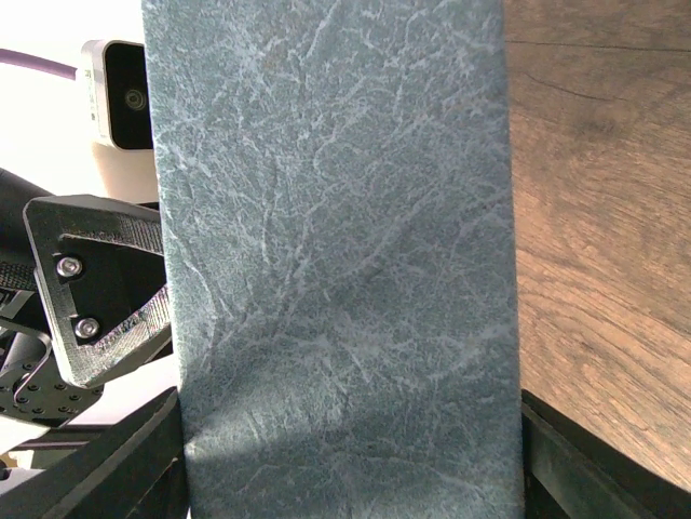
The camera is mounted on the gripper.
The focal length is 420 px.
- Compared with pixel (197, 180), is pixel (91, 51) farther from the camera?
1. No
2. Yes
- 2
- Distance, pixel (303, 146) to pixel (257, 91)?
- 1.3 cm
- From where the camera stands, is pixel (303, 146) or pixel (665, 347) closer?
1. pixel (665, 347)
2. pixel (303, 146)
- 2
- Pixel (257, 91) further away than pixel (22, 341)?
1. Yes
2. No
- 2
- how far between pixel (91, 51) and pixel (22, 341)
1. 18.3 cm
2. 9.2 cm
- 1
- Camera-to-pixel (444, 247) range?
1. 3.8 cm
2. 7.6 cm
- 2
- What's the distance between pixel (665, 347) and pixel (197, 180)?
1. 17.5 cm
2. 25.5 cm
- 2
